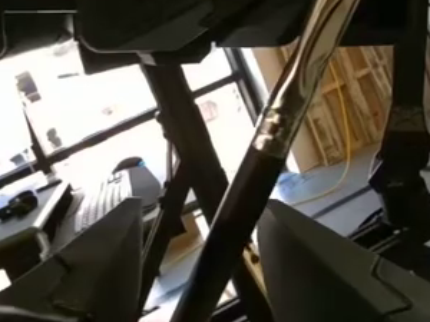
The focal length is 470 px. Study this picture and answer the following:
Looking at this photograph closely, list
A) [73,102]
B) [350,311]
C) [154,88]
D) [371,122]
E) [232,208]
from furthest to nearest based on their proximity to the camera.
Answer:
[371,122] → [73,102] → [154,88] → [232,208] → [350,311]

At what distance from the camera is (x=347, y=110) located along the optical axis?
3.569m

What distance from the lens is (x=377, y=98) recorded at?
11.792ft

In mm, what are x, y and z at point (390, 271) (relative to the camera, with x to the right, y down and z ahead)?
(26, 17, 75)

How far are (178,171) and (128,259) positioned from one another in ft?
1.396

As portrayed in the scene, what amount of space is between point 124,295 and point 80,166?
3142 mm

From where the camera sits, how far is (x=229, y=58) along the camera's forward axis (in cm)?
346.2

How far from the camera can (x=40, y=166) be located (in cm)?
301.2

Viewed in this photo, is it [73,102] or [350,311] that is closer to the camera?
[350,311]

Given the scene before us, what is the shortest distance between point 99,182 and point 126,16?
126.3 cm

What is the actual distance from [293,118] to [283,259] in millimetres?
27

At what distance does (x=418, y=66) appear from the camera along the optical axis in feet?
1.890

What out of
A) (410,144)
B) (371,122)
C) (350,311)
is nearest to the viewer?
(350,311)

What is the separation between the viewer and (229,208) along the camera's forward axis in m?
0.092

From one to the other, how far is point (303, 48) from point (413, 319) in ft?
0.151

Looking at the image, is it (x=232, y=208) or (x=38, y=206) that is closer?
(x=232, y=208)

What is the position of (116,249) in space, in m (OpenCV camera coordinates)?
(-0.016, 0.015, 0.076)

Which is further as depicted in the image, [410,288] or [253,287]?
[253,287]

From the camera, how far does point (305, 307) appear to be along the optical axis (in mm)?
83

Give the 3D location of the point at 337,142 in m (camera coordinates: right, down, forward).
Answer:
(0.897, -0.144, 3.601)

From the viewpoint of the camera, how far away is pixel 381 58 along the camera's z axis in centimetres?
354.7

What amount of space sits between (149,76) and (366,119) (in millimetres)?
3343

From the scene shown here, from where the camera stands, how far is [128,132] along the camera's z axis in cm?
311.8
